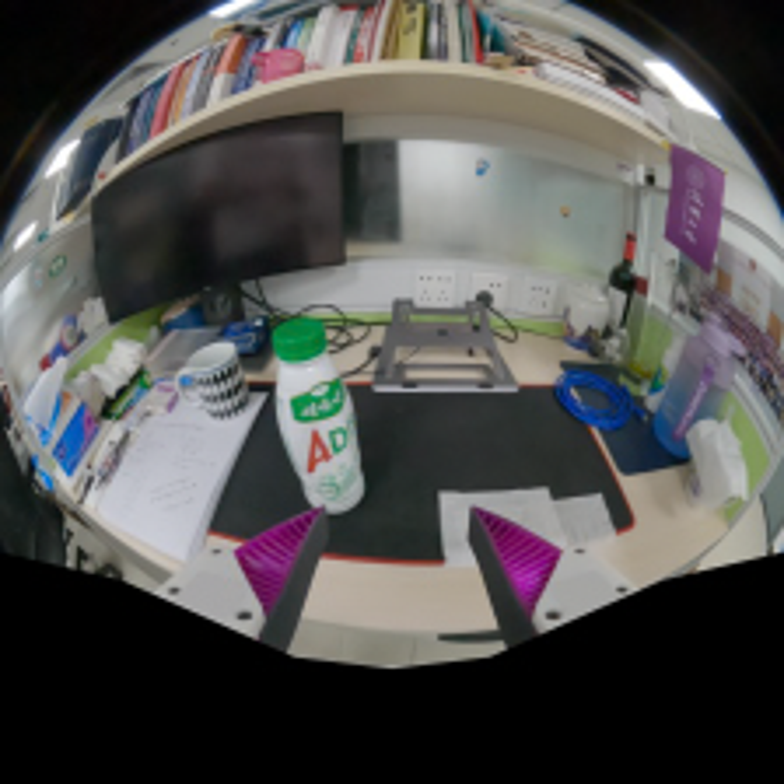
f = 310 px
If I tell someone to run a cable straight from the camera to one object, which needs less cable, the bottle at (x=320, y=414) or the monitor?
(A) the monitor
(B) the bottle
B
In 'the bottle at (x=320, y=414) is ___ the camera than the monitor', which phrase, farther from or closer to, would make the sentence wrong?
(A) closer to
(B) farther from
B
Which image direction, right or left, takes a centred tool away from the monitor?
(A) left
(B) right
B
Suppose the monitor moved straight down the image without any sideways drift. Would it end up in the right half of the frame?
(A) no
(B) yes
A
